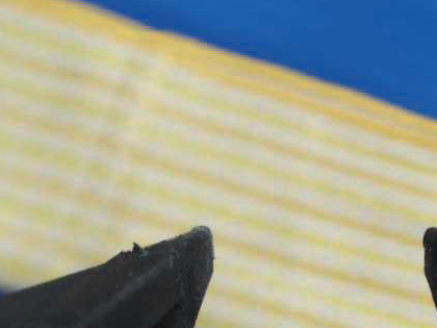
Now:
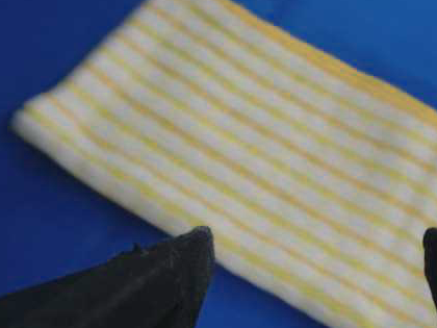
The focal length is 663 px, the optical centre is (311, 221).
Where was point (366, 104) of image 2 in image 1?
[41, 29]
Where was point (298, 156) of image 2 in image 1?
out of view
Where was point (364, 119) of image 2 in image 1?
[39, 47]
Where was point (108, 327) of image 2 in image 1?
on the gripper
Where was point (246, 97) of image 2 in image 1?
out of view
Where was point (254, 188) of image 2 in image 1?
out of view
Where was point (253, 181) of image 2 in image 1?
out of view
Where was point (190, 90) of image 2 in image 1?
out of view
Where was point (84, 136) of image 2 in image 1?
out of view
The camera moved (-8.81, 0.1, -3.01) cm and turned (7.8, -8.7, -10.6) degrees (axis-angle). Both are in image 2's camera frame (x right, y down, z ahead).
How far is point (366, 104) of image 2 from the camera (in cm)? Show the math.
Same point in image 1: (41, 29)
Lens distortion: small
Without the rotation = (41, 29) rotated by (-7.8, 8.7, 10.6) degrees = (187, 96)
Disparity in x = 187 − 366 = -179 px
Pixels from centre = 187 − 311 = -124 px
Depth = (focal length × move right − pixels from centre × move ahead) ÷ disparity = (663 × (-8.81) − (-124) × (-3.01)) ÷ (-179) = (-5841.03 − 373.24) ÷ (-179) = -6214.27 ÷ (-179) = 34.7 cm
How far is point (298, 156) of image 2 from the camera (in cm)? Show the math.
Same point in image 1: out of view, so can't triangulate
Estimated depth ≈ 32.2 cm
